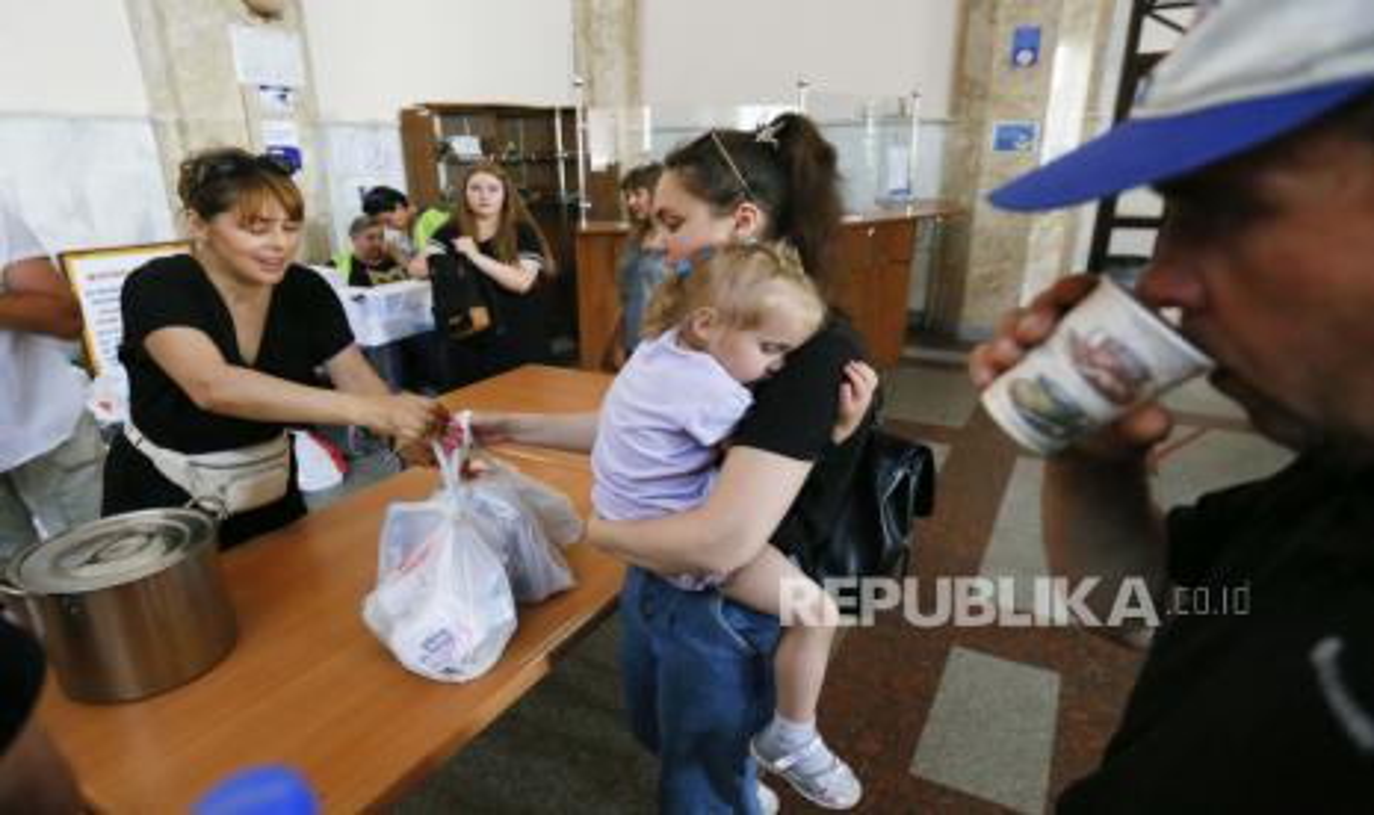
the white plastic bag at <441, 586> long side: 0.33 m
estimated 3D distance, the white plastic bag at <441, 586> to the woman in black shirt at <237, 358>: 0.77 m
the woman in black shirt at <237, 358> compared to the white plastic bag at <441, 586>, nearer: the white plastic bag
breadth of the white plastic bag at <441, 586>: 0.21 m
